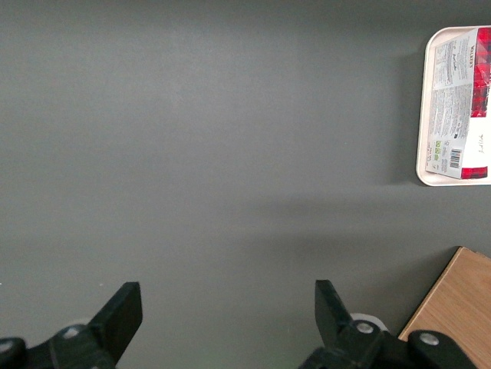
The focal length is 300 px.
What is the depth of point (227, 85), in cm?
51.9
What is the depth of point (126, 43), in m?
0.508
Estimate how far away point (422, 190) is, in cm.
55.1
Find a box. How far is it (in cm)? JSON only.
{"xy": [459, 100], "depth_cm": 45.1}
